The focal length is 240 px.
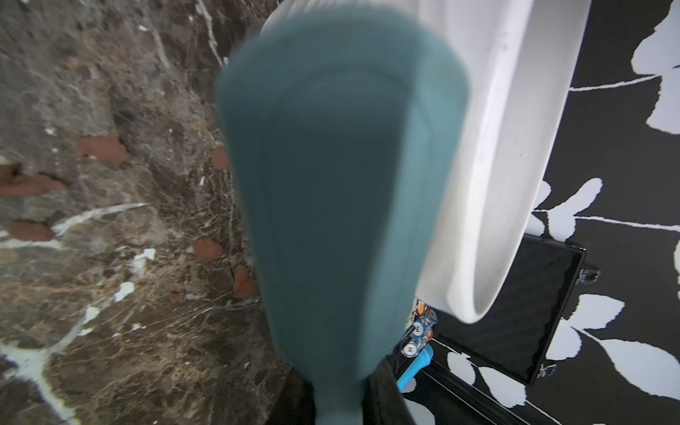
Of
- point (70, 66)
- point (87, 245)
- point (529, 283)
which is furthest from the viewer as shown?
point (529, 283)

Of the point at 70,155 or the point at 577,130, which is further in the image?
the point at 577,130

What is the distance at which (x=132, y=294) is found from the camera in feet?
0.532

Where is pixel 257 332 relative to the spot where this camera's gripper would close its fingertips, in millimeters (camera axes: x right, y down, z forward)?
(-82, 59, 150)

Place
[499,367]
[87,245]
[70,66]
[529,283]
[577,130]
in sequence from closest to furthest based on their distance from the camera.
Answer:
[70,66], [87,245], [577,130], [529,283], [499,367]

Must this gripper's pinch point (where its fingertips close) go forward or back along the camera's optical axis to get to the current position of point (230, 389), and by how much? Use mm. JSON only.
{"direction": "back", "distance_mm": 24}

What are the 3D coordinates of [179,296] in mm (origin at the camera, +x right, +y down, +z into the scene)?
(-119, 55, 180)

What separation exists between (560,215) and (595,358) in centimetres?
25.9

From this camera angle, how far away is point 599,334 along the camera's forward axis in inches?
17.10

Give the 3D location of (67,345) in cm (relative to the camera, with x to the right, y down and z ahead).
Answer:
(-16.4, 7.2, 14.5)

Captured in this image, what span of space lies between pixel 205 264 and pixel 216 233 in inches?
1.00

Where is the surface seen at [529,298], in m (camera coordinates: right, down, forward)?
(0.386, 0.149, 0.475)

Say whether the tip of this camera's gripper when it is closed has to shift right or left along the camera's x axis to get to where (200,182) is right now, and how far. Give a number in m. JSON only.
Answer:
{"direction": "left", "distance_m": 0.101}

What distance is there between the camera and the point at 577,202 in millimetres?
419

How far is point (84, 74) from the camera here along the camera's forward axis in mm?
124

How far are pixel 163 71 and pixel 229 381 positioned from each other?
25.1 centimetres

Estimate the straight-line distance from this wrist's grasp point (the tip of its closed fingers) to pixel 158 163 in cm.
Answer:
15.6

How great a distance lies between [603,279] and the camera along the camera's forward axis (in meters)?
0.416

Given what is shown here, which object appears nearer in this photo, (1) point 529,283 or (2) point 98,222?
(2) point 98,222

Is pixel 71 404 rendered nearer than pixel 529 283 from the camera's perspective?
Yes

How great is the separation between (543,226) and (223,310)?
0.561 metres

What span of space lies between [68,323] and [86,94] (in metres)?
0.125

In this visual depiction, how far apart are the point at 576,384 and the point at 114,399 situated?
0.731m

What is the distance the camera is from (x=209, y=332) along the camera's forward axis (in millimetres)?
208

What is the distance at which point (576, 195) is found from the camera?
41.8 cm

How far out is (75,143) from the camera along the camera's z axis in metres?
0.127

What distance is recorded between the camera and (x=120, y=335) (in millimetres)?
162
